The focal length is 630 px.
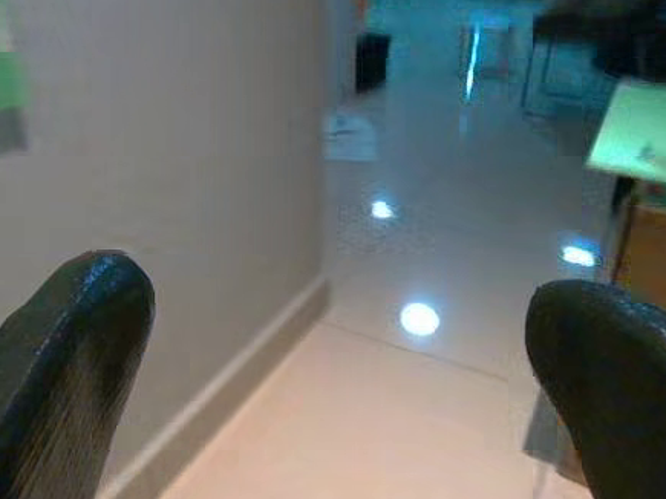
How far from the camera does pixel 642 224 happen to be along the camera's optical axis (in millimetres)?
834

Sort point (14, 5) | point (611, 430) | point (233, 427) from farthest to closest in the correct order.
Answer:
point (233, 427)
point (14, 5)
point (611, 430)

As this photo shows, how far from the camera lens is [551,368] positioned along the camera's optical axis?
10.1 cm

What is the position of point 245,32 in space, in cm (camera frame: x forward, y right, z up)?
(89.2, -12.7, 31.4)

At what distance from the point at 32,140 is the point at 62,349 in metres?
0.624

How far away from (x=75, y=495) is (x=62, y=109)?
25.41 inches

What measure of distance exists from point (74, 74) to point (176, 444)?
0.616 metres

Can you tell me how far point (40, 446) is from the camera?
0.209 feet

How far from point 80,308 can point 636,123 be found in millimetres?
971

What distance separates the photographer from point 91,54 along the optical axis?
65.6 centimetres

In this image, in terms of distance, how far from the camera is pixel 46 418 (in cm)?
6.4

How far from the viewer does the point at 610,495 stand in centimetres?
8.6

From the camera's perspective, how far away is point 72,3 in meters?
0.613

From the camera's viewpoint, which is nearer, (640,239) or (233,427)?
(640,239)

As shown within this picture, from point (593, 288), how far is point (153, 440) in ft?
3.182

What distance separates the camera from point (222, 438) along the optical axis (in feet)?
3.606

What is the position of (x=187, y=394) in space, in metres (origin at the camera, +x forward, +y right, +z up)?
(1.013, -0.237, -0.236)

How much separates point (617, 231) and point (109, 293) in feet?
2.958

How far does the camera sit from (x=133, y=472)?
930mm

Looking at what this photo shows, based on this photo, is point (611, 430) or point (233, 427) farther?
point (233, 427)

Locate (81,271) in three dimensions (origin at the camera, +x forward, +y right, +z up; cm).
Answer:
(8.4, -3.5, -0.3)

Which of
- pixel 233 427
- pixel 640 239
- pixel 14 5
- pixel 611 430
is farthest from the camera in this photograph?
pixel 233 427
